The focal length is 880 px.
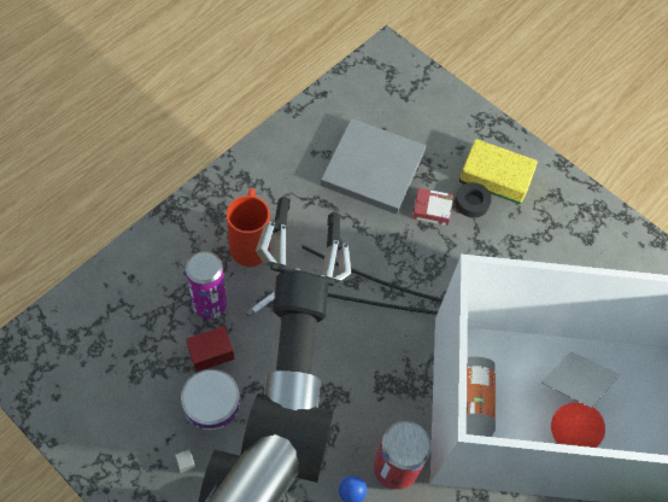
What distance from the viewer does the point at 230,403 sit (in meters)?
1.27

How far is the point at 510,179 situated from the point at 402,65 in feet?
1.04

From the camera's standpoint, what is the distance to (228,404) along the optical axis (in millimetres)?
1266

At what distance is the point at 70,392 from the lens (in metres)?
1.30

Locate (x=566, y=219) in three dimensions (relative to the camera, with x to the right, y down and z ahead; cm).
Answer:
(39.3, -5.4, 149.1)

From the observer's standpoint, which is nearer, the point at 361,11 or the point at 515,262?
the point at 515,262

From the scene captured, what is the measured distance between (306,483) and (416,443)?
18.9cm

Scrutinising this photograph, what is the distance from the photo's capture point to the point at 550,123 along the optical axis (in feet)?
8.09

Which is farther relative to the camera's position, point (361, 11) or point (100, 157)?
point (361, 11)

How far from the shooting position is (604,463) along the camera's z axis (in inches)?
43.35

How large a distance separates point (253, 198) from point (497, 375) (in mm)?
462

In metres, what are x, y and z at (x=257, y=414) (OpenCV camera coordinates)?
(-0.085, 0.182, 0.972)

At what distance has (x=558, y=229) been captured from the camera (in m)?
1.48

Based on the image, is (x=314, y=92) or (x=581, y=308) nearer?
(x=581, y=308)

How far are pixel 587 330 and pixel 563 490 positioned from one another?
0.836 ft

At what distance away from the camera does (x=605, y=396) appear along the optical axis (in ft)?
4.40

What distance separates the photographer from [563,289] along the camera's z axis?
48.79 inches
